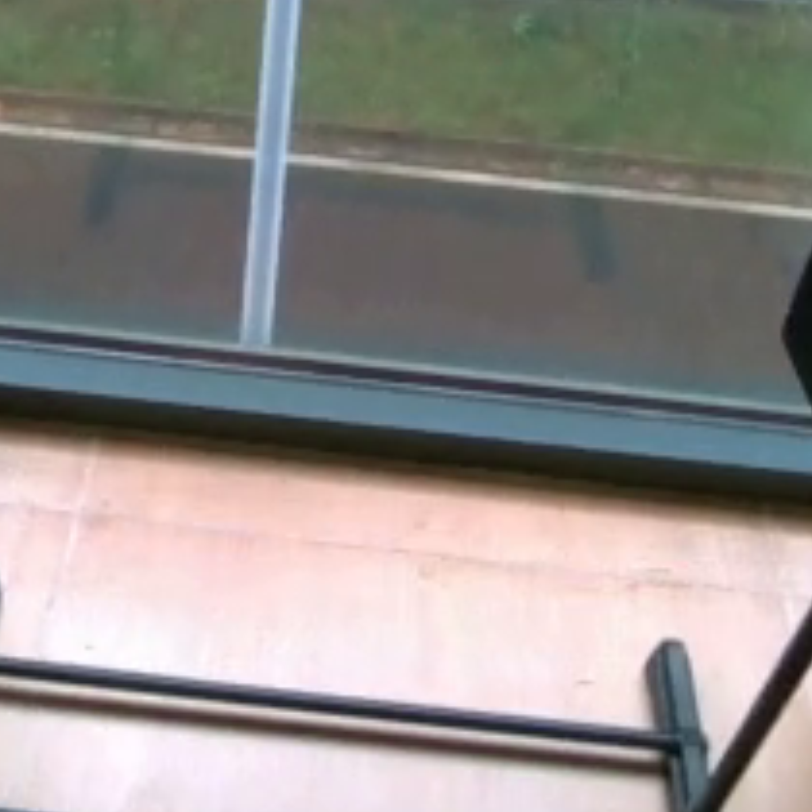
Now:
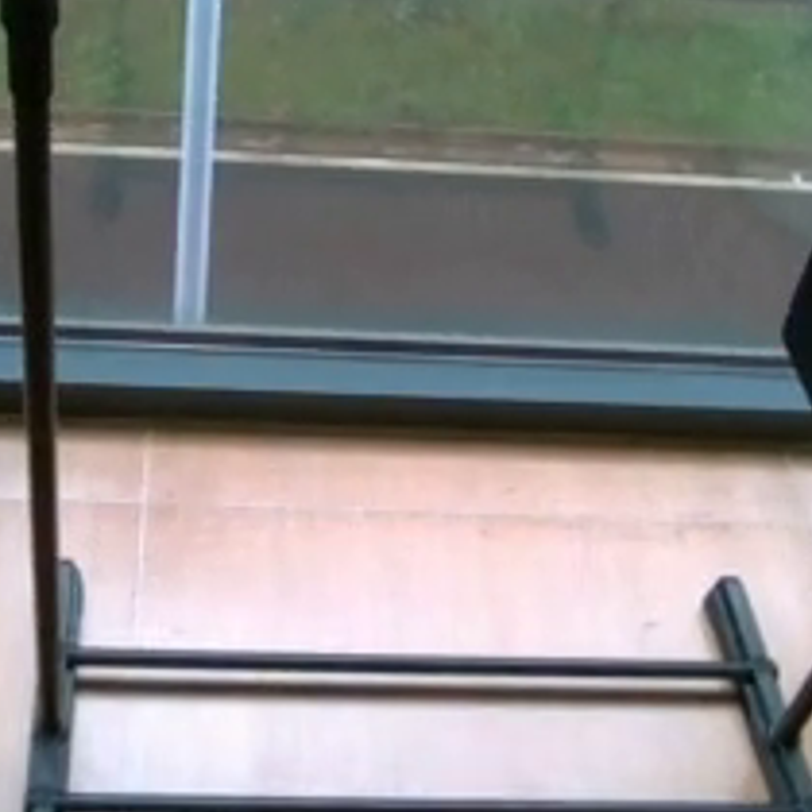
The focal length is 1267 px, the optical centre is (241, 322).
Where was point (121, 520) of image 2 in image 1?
[52, 527]
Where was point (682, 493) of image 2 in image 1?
[643, 546]
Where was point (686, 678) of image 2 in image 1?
[609, 744]
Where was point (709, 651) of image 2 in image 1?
[641, 718]
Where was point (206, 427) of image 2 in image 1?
[155, 442]
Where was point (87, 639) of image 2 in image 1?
out of view
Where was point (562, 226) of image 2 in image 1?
[528, 256]
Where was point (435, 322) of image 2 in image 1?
[399, 350]
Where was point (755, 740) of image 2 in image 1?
out of view
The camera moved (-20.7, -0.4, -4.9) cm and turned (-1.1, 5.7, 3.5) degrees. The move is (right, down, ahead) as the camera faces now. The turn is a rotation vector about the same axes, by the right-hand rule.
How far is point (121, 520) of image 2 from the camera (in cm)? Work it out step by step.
In image 1: (52, 527)
Lens distortion: small
Without the rotation = (52, 527) rotated by (1.1, -5.7, -3.5) degrees = (-66, 521)
Shift in x = -66 - 121 = -187 px
Pixels from centre = -66 - 241 = -307 px
Depth = (focal length * move right - pixels from centre * move ahead) / shift = (1267 * (-20.7) - (-307) * (-4.9)) / (-187) = (-26226.9 - 1504.3) / (-187) = -27731.2 / (-187) = 148.3 cm
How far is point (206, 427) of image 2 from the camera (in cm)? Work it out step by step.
In image 1: (155, 442)
Lens distortion: small
Without the rotation = (155, 442) rotated by (1.1, -5.7, -3.5) degrees = (34, 428)
Shift in x = 34 - 206 = -172 px
Pixels from centre = 34 - 241 = -207 px
Depth = (focal length * move right - pixels from centre * move ahead) / shift = (1267 * (-20.7) - (-207) * (-4.9)) / (-172) = (-26226.9 - 1014.3) / (-172) = -27241.2 / (-172) = 158.4 cm
